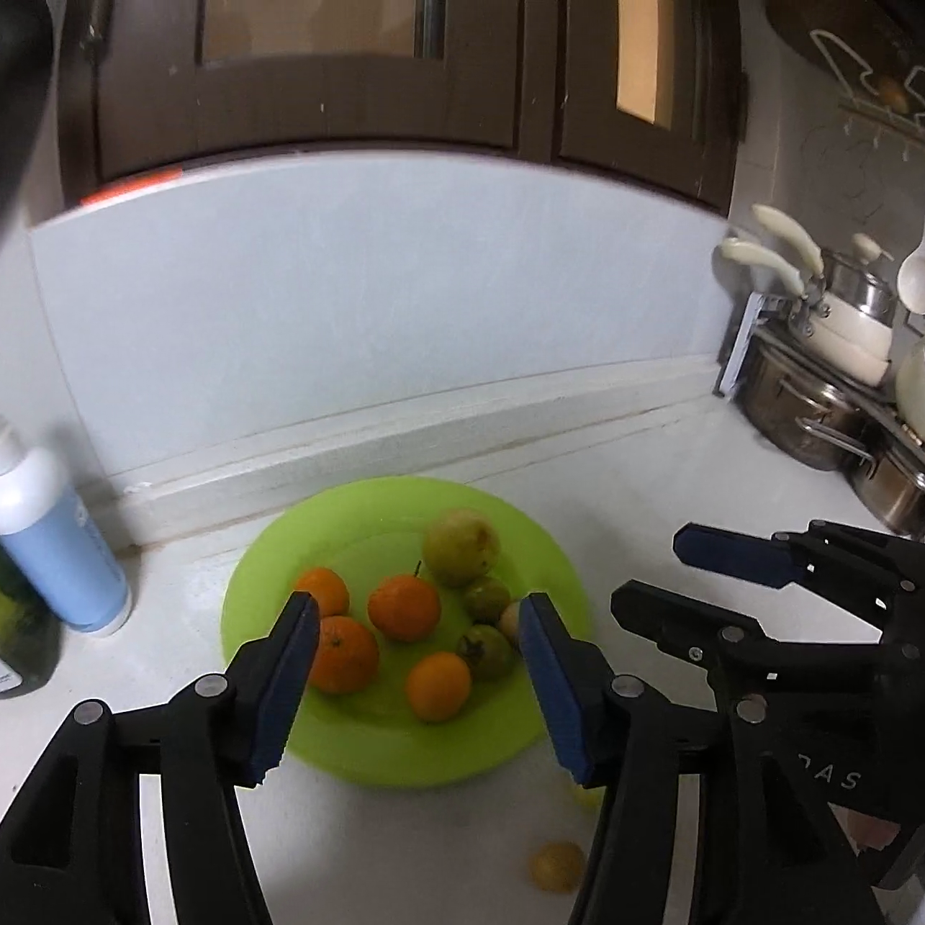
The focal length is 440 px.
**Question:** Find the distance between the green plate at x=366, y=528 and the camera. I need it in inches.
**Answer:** 12.2

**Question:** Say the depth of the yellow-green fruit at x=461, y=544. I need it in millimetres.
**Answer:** 255

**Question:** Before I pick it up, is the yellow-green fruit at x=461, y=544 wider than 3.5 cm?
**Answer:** yep

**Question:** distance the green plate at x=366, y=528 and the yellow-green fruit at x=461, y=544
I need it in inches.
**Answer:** 3.3

